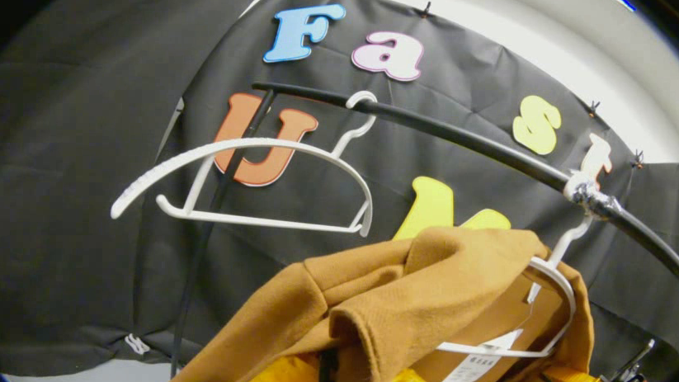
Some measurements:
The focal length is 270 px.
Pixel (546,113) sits 66.3cm from the camera.
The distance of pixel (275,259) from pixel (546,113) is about 104.1cm.
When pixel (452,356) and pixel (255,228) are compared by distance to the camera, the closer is pixel (452,356).
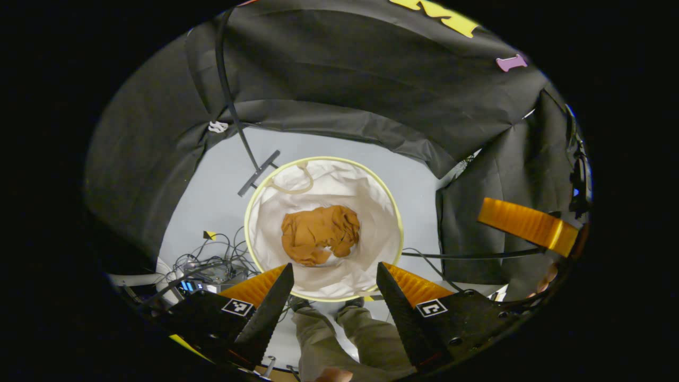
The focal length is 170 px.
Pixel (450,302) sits 5.9cm from the camera.
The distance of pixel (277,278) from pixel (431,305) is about 10.7cm.
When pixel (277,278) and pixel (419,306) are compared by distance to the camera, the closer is pixel (419,306).
